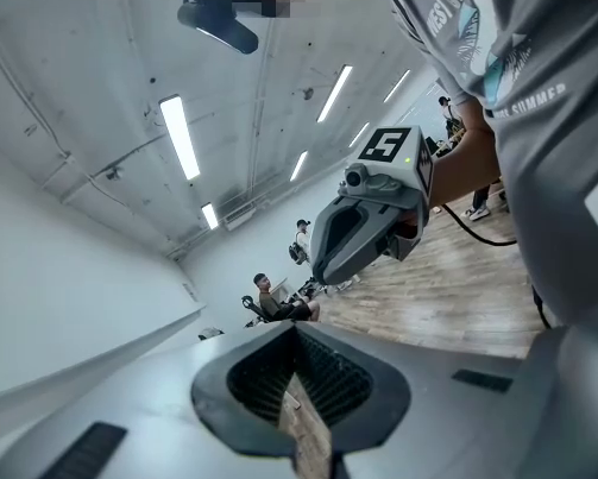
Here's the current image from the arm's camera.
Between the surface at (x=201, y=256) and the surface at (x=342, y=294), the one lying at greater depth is the surface at (x=201, y=256).
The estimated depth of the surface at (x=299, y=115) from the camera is 2.8m.
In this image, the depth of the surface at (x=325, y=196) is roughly 4.9m.
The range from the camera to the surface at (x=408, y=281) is 1.9m.
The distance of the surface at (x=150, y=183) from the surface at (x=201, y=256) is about 2.5m.
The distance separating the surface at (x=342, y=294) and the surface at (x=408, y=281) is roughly 1.1m.
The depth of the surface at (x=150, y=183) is 2.1m.
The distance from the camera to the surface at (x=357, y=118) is 3.9m.
